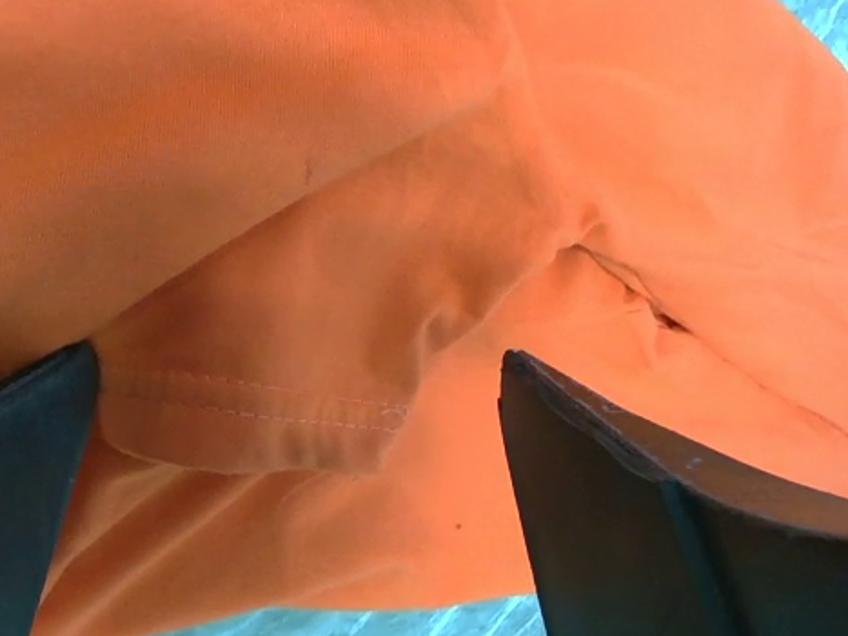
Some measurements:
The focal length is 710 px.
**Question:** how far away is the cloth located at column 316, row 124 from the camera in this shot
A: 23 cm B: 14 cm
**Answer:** B

